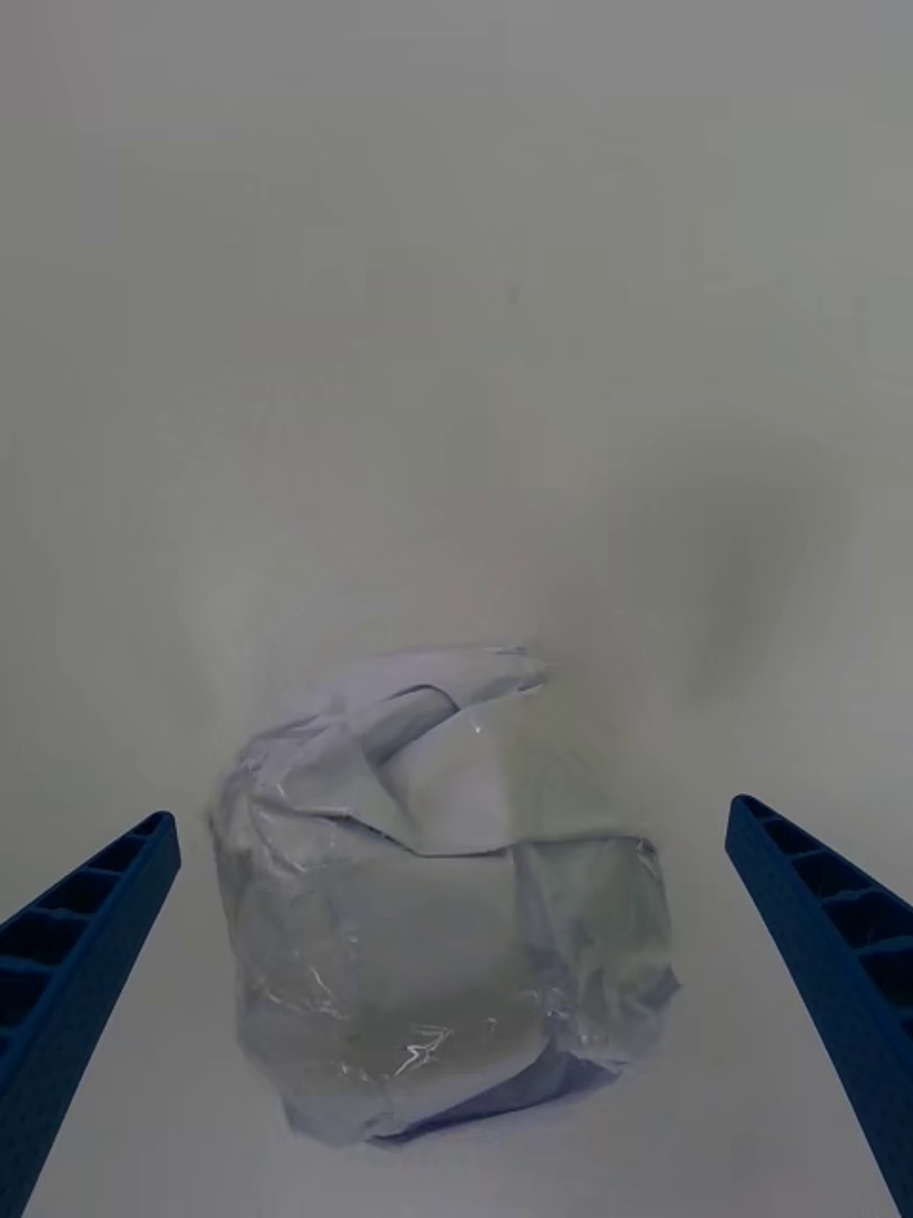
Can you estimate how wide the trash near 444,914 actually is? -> Approx. 59 mm
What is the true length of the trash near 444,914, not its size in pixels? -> Approx. 86 mm
